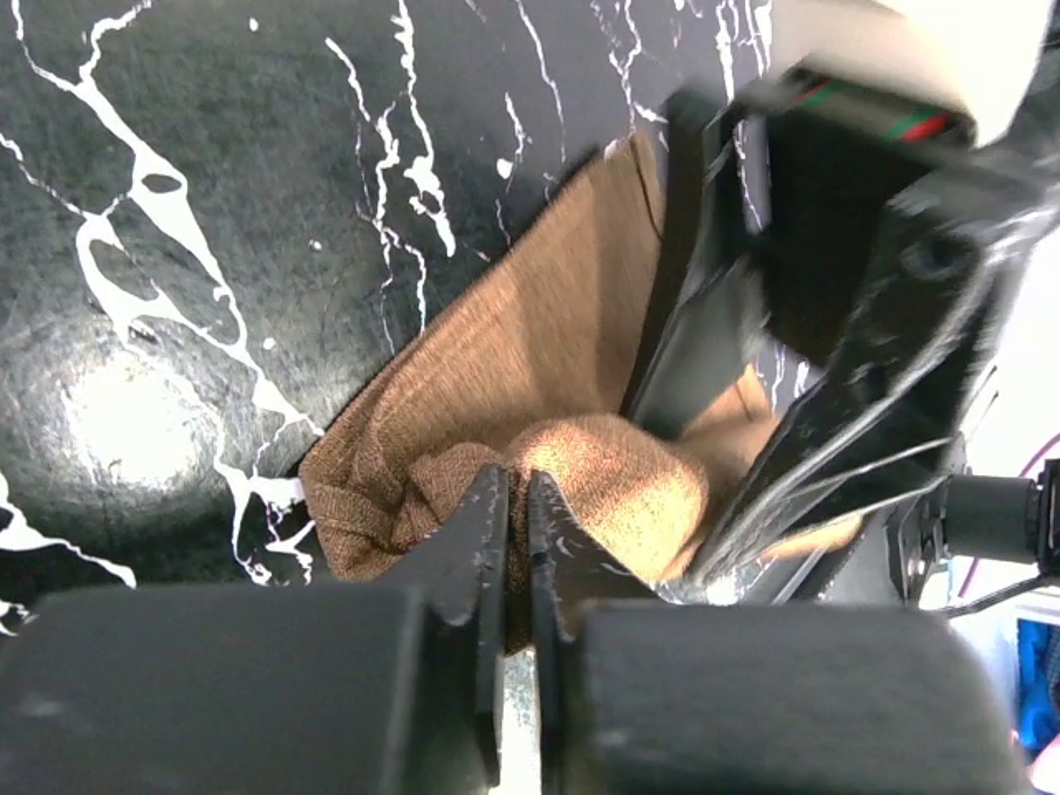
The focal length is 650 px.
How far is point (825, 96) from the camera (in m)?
0.149
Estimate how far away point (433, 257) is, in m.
0.175
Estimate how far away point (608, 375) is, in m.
0.222
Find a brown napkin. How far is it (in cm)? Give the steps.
Position in the image: (514, 381)
Edge pixels: (445, 311), (689, 554)
Apparent size = sqrt((689 - 445)^2 + (554 - 311)^2) = 344 px
Actual size: about 9.7 cm
Distance = focal length * actual size / apparent size = 650 * 9.7 / 344 = 18.3 cm
